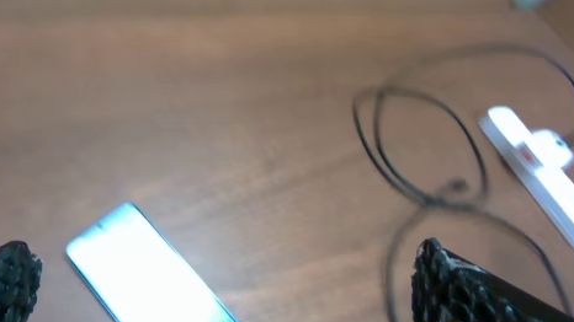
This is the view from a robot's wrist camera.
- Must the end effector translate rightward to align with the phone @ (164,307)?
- no
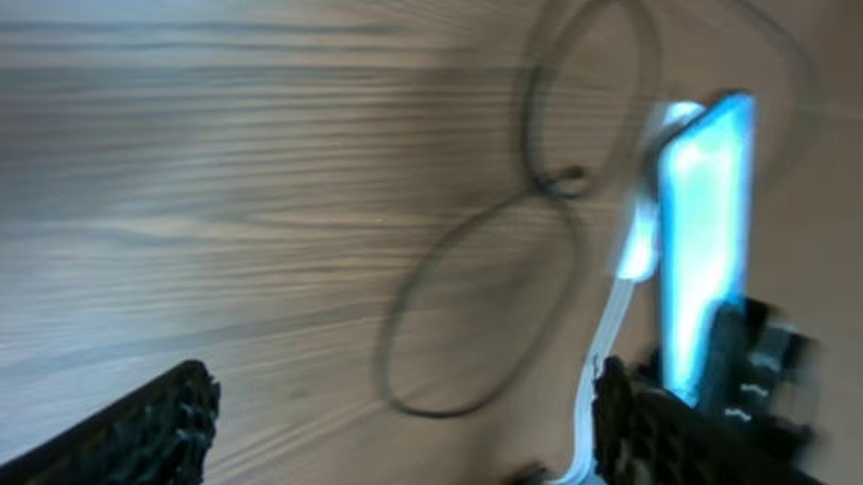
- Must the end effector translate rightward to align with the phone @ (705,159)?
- yes
